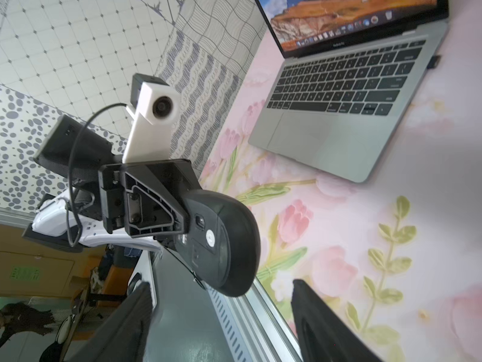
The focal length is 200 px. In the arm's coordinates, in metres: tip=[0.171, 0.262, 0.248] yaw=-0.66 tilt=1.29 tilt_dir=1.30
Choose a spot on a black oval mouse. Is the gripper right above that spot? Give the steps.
Black oval mouse: at (225, 244)
Spot straight below the gripper: (402, 318)
Offset right in the picture: about -0.008 m
Offset up in the picture: about 0.025 m
Picture right, in the arm's axes = (cos(yaw), sin(yaw)) = (cos(-0.66), sin(-0.66)) = (0.790, -0.613)
Picture up, in the arm's axes = (-sin(yaw), cos(yaw)) = (0.613, 0.790)
Move = offset right * picture right + offset up * picture up = -0.008 * (0.790, -0.613) + 0.025 * (0.613, 0.790) = (0.009, 0.025) m
New position = tip + move = (0.171, 0.262) + (0.009, 0.025) = (0.180, 0.287) m
Distance to move = sqrt(0.009^2 + 0.025^2) = 0.027 m
Lined up (within 0.02 m)? 0.027 >= 0.02, so no
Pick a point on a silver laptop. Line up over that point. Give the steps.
Silver laptop: at (325, 138)
Spot straight below the gripper: (402, 318)
Offset right in the picture: about 0.000 m
Offset up in the picture: about 0.241 m
Picture right, in the arm's axes = (cos(yaw), sin(yaw)) = (cos(-0.66), sin(-0.66)) = (0.790, -0.613)
Picture up, in the arm's axes = (-sin(yaw), cos(yaw)) = (0.613, 0.790)
Move = offset right * picture right + offset up * picture up = 0.000 * (0.790, -0.613) + 0.241 * (0.613, 0.790) = (0.148, 0.190) m
New position = tip + move = (0.171, 0.262) + (0.148, 0.190) = (0.319, 0.452) m
Distance to move = sqrt(0.148^2 + 0.190^2) = 0.241 m
Lined up already (within 0.02 m)? 0.241 >= 0.02, so no
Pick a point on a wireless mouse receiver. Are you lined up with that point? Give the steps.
Wireless mouse receiver: at (435, 61)
Spot straight below the gripper: (402, 318)
Offset right in the picture: about 0.149 m
Offset up in the picture: about 0.245 m
Picture right, in the arm's axes = (cos(yaw), sin(yaw)) = (cos(-0.66), sin(-0.66)) = (0.790, -0.613)
Picture up, in the arm's axes = (-sin(yaw), cos(yaw)) = (0.613, 0.790)
Move = offset right * picture right + offset up * picture up = 0.149 * (0.790, -0.613) + 0.245 * (0.613, 0.790) = (0.268, 0.102) m
New position = tip + move = (0.171, 0.262) + (0.268, 0.102) = (0.439, 0.364) m
Distance to move = sqrt(0.268^2 + 0.102^2) = 0.287 m
Lined up (within 0.02 m)? 0.287 >= 0.02, so no
